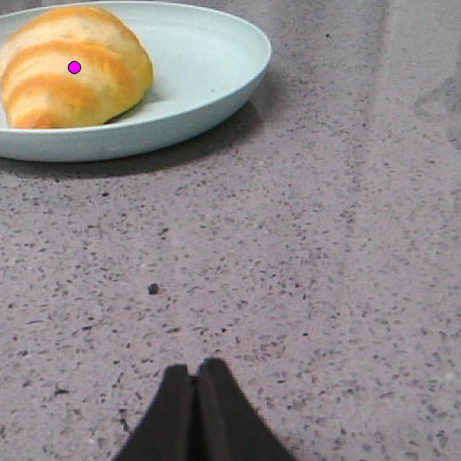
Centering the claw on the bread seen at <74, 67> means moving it 5.9 cm left and 5.4 cm up.
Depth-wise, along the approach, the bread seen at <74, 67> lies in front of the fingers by 20.1 cm.
